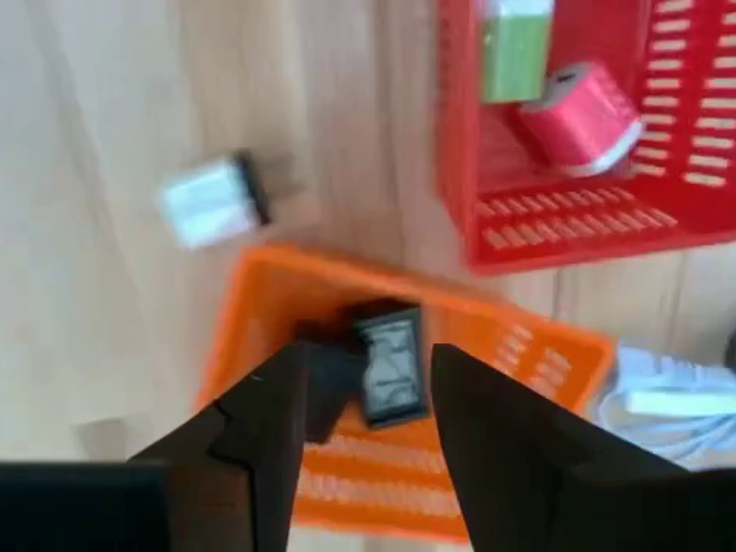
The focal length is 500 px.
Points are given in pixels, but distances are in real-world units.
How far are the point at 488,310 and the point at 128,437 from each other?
181 millimetres

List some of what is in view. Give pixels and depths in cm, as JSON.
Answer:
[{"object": "white plug", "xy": [215, 195], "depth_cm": 17.5}]

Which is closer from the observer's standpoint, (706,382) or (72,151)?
(72,151)

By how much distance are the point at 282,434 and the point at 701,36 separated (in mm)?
215

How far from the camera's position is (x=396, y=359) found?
0.230 meters

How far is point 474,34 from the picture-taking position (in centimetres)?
14.7

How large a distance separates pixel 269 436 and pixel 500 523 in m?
0.037

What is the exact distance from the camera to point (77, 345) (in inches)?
8.31

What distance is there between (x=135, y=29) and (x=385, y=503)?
0.220 metres

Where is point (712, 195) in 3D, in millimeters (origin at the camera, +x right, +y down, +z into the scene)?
(132, -31, 204)

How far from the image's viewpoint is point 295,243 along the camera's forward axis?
217 mm

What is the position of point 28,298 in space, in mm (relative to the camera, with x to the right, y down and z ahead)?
(-144, 9, 199)

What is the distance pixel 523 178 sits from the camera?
0.745ft

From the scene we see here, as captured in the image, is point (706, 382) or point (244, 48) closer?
point (244, 48)

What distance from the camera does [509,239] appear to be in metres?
0.194

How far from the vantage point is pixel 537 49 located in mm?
179

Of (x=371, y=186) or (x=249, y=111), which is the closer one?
(x=249, y=111)

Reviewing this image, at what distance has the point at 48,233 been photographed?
0.192 m
